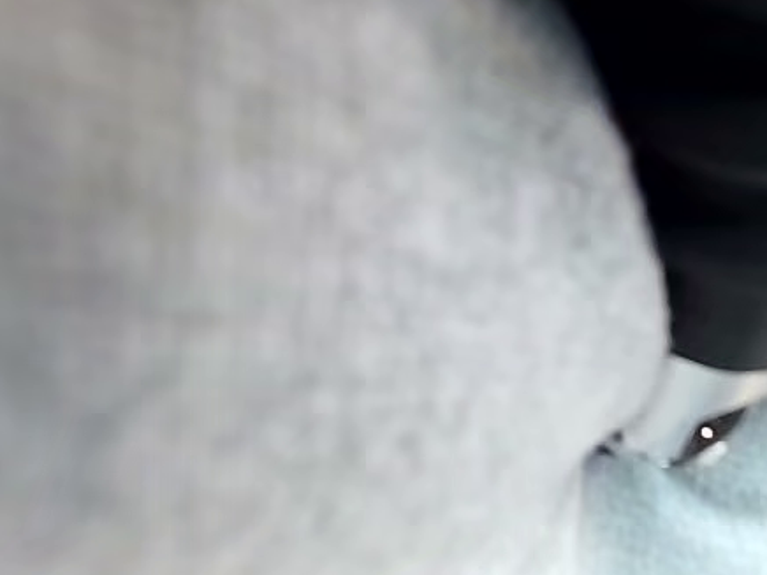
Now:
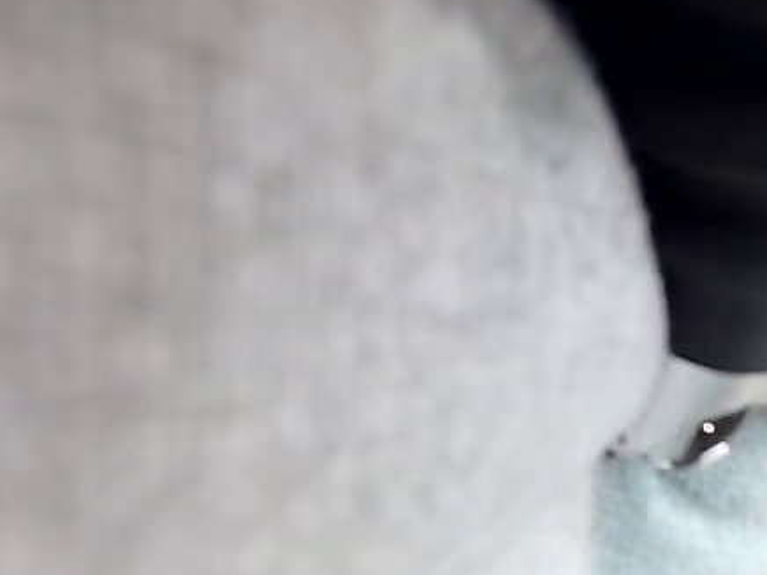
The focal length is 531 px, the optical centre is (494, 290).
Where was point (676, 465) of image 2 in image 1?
moved
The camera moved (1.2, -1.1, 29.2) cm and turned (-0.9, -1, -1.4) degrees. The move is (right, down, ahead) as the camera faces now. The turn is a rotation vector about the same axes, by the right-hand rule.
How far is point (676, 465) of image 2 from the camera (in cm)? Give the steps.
Same point in image 1: it moved, so can't triangulate
Depth by eye ≈ 9.4 cm
